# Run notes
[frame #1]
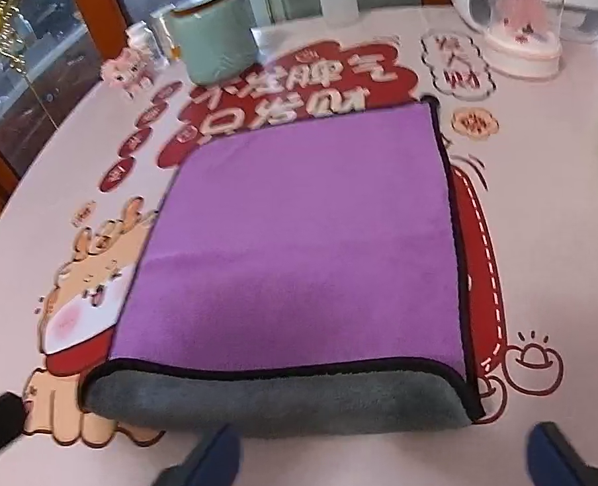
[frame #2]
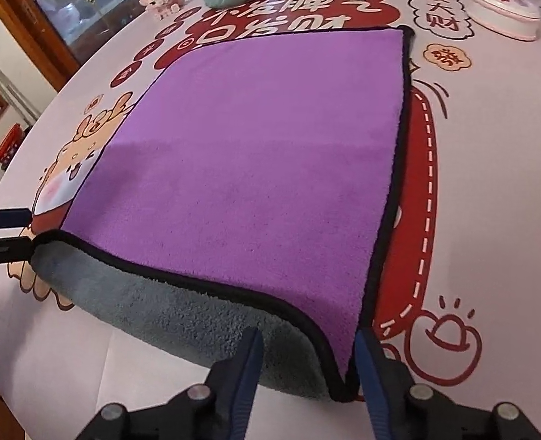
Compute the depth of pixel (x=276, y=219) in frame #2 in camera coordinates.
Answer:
about 18 cm
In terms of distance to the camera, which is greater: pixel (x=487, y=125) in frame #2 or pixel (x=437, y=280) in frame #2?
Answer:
pixel (x=487, y=125) in frame #2
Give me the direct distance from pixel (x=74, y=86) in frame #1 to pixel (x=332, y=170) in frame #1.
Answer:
about 183 cm
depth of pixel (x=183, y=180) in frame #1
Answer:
about 44 cm
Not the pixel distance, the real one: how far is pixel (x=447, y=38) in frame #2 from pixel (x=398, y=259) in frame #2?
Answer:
about 28 cm
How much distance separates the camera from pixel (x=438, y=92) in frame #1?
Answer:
about 44 cm
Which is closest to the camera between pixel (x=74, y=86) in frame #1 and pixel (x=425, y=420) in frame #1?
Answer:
pixel (x=425, y=420) in frame #1
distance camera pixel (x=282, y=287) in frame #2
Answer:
about 16 cm
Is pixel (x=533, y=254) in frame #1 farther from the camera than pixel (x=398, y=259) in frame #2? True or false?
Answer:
true
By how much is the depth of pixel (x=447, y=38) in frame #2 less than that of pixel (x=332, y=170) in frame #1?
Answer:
13 cm
